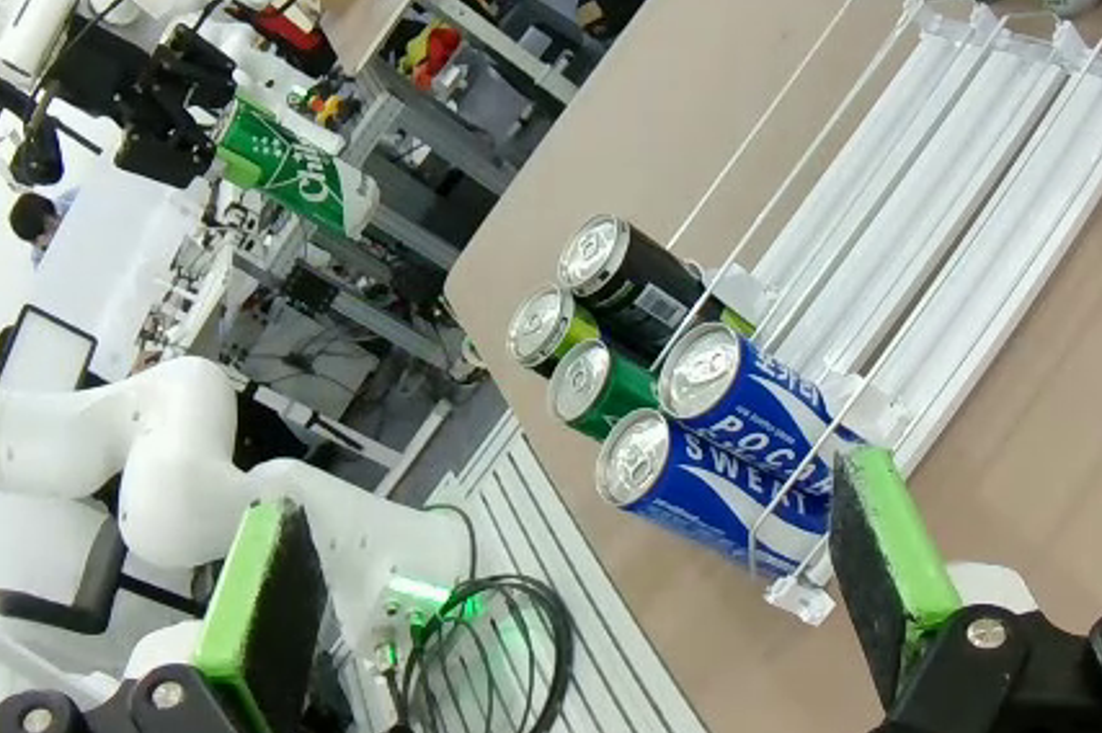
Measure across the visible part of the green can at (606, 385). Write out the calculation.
Physical size ≈ 4.9 cm
Edge pixels: (579, 433), (623, 357)
Size in pixels = √((623 − 579)² + (433 − 357)²) = 88 px
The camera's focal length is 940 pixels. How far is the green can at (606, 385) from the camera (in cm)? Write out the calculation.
Depth = focal length × physical size ÷ size in pixels = 940 × 4.9 ÷ 88 = 52.3 cm
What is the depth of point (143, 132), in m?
0.575
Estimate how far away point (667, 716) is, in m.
0.700
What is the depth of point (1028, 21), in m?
0.603
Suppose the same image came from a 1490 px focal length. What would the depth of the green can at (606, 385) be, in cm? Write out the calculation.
Depth = focal length × physical size ÷ size in pixels = 1490 × 4.9 ÷ 88 = 83.0 cm
